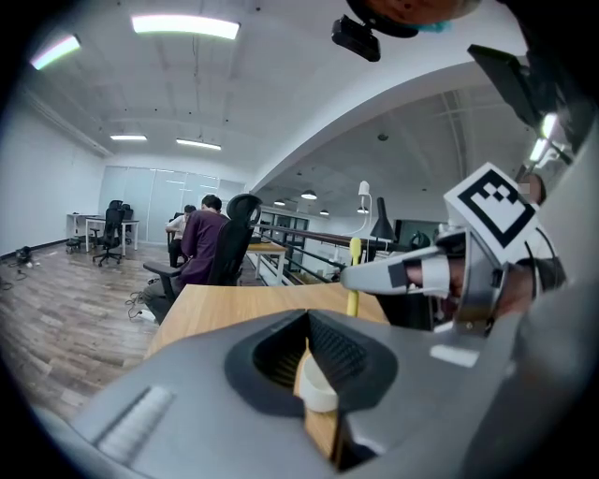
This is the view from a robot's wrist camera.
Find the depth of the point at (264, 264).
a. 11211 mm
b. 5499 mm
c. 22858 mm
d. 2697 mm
d
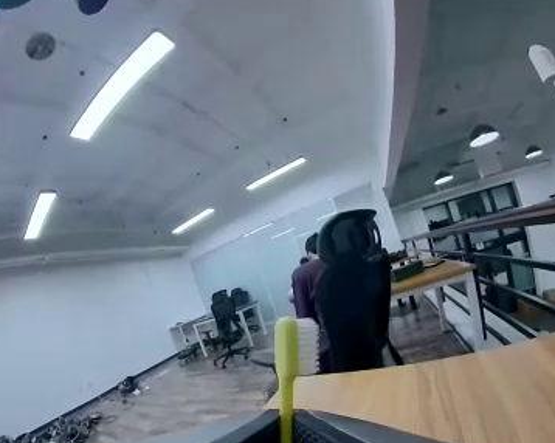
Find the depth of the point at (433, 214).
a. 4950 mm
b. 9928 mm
a
